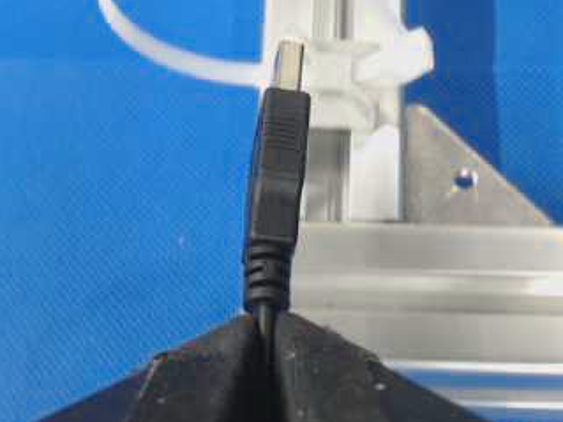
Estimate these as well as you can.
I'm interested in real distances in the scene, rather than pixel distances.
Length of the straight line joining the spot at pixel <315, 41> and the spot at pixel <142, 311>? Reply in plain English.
About 2.6 inches, straight-line.
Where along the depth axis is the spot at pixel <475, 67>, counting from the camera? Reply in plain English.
Depth: 10.4 inches.
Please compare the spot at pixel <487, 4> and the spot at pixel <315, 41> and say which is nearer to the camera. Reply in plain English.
Closer: the spot at pixel <315, 41>
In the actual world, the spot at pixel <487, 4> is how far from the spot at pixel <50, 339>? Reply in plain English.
roughly 5.0 inches
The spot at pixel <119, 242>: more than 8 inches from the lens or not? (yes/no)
yes
